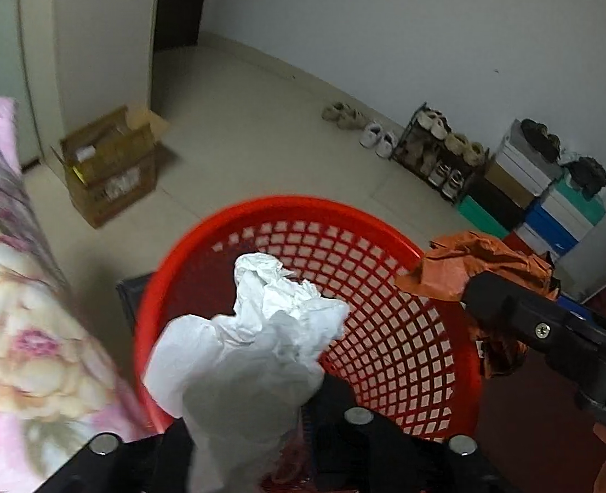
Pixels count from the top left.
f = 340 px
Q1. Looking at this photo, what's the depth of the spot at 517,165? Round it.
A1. Looks like 127 cm.

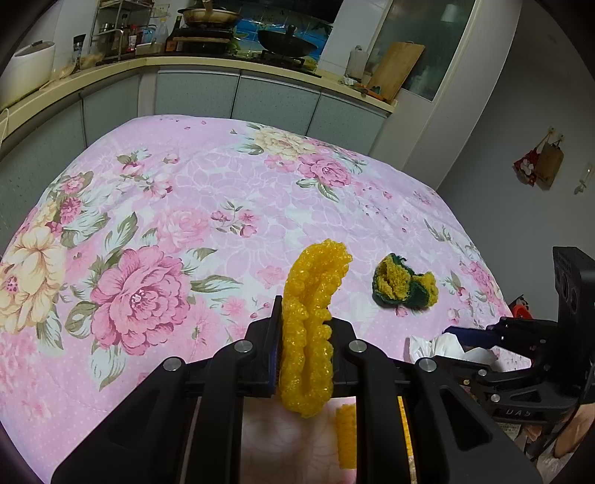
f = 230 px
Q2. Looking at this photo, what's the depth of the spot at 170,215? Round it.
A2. Looks like 17 cm.

